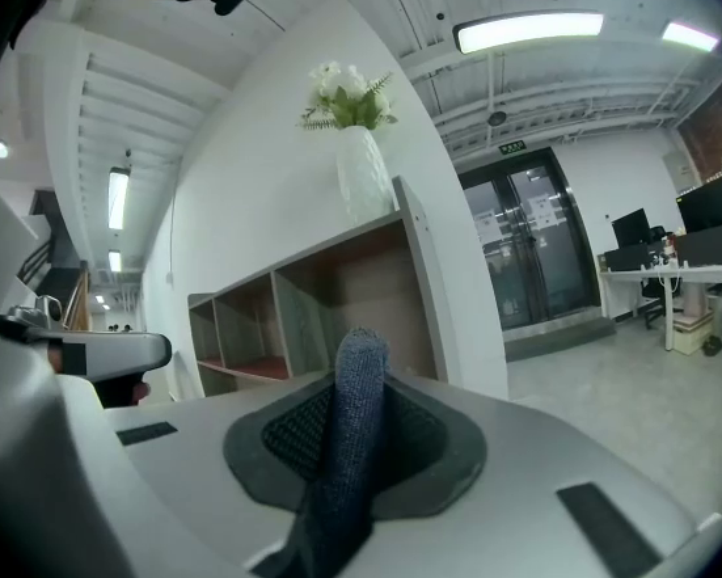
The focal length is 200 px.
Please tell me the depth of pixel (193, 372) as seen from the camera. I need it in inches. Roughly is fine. 40 in
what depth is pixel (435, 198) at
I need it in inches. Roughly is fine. 13 in
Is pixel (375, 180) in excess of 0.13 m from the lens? yes
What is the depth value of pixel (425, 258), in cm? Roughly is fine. 22 cm
